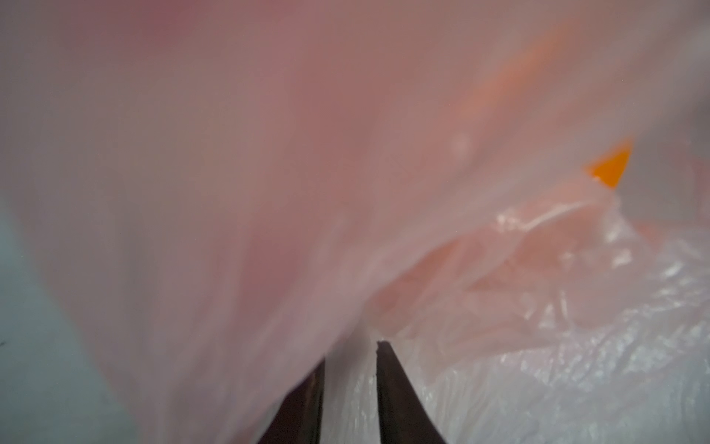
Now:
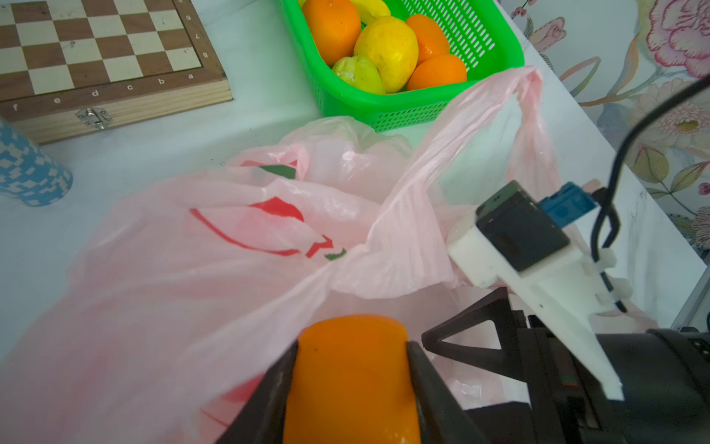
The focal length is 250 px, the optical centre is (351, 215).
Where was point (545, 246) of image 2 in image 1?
moved
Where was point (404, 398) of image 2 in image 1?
moved
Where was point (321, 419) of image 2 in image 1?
moved
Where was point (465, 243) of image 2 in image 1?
out of view
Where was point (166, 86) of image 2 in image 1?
out of view
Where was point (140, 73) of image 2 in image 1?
out of view
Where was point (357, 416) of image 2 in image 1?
moved
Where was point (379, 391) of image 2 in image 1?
moved
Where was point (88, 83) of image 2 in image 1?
out of view
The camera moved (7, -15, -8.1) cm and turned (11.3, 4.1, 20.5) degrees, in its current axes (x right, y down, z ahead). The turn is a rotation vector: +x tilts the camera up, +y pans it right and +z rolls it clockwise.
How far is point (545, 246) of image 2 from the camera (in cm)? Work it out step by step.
Same point in image 1: it moved, so can't triangulate
Estimated depth ≈ 11.2 cm
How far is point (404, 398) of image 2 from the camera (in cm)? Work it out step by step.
Same point in image 1: it moved, so can't triangulate
Estimated depth ≈ 7.8 cm
